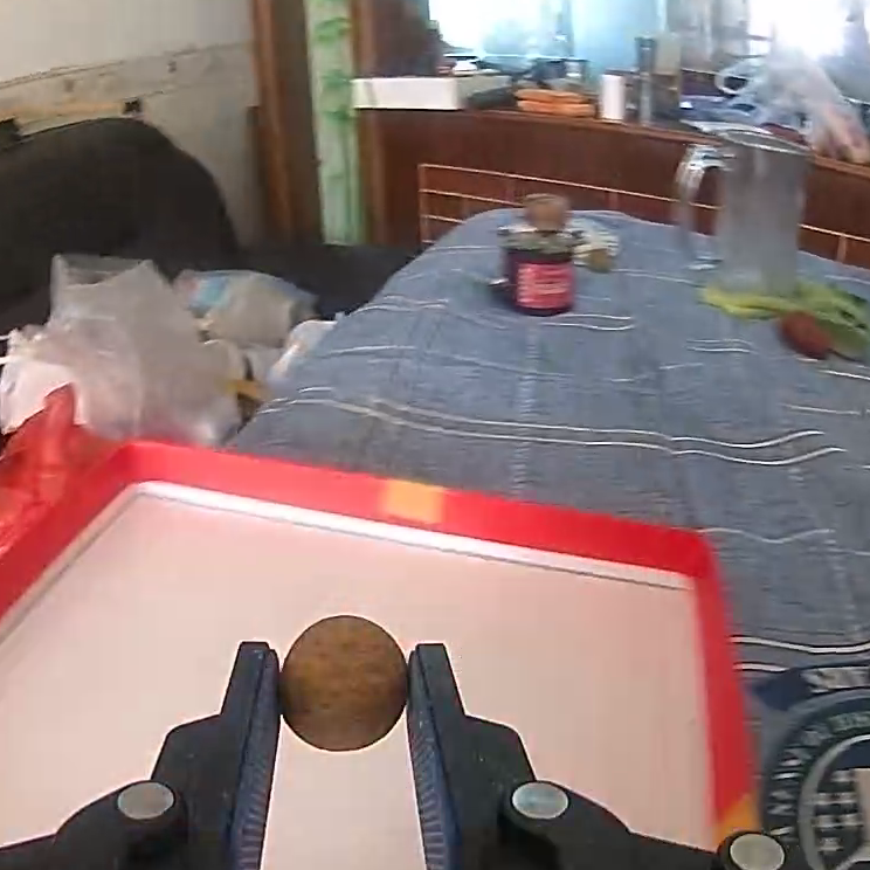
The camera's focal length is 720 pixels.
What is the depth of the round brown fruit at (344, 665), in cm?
12.1
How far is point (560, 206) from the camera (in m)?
0.484
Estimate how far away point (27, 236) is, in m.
1.016
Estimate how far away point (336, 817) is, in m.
0.191
